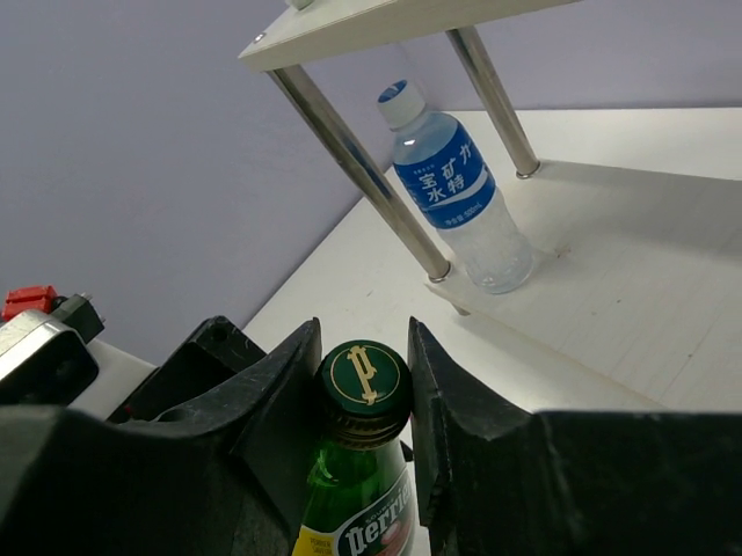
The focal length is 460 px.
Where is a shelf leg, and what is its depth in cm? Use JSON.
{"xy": [292, 80], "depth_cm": 34.6}
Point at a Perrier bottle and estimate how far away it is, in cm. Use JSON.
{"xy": [383, 526], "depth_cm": 3.0}
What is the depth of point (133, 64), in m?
0.621
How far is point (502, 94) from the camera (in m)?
0.459
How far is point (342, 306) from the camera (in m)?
0.679
